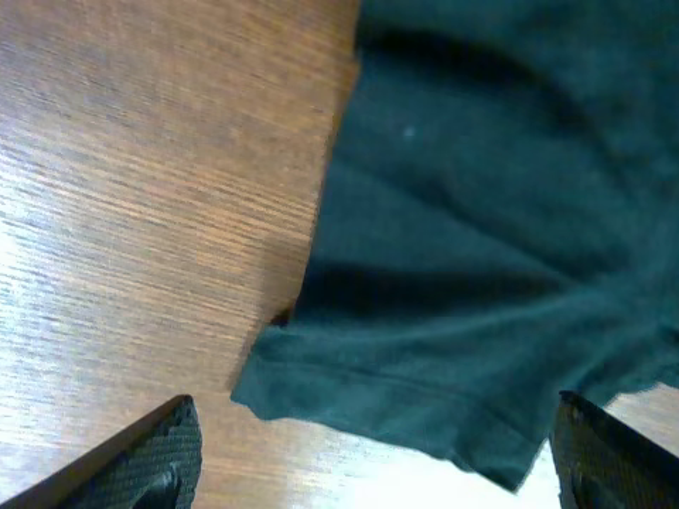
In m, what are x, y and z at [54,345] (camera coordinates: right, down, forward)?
(-0.093, 0.030, 0.159)

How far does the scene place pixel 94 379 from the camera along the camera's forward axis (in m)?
0.17

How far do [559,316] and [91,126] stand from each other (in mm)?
159

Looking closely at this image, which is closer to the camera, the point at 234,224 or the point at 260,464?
the point at 234,224

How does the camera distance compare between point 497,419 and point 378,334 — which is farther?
point 497,419

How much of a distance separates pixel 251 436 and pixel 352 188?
10.7cm

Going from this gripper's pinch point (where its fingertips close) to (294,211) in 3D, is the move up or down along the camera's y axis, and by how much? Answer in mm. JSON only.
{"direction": "up", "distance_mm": 47}

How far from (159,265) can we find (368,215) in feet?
0.22

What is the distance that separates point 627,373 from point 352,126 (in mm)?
143

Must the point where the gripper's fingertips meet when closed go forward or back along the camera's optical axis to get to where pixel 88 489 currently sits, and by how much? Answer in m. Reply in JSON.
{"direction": "back", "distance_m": 0.031}

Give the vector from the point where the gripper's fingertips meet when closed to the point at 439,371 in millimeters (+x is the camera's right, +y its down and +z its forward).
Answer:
(30, 9, 73)

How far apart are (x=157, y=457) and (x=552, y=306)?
0.13m

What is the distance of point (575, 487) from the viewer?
0.08 metres

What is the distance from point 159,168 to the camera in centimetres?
13.3

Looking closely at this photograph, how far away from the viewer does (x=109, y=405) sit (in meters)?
0.17

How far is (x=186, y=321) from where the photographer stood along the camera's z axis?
0.16 m

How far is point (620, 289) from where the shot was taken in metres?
0.15

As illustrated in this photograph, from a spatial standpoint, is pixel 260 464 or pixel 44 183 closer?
pixel 44 183

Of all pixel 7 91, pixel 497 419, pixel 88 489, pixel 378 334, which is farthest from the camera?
pixel 497 419

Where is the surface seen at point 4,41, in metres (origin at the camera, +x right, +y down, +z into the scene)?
(-0.081, -0.052, 0.118)

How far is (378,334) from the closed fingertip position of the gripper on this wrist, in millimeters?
63

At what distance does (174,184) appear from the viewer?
0.14 meters

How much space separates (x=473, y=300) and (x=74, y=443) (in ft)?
0.51

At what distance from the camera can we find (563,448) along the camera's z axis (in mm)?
86

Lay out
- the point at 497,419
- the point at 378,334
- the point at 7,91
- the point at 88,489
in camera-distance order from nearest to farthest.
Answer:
1. the point at 88,489
2. the point at 7,91
3. the point at 378,334
4. the point at 497,419

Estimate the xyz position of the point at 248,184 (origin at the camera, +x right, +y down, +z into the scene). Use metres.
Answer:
(-0.026, -0.020, 0.136)

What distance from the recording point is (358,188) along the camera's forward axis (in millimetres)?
137
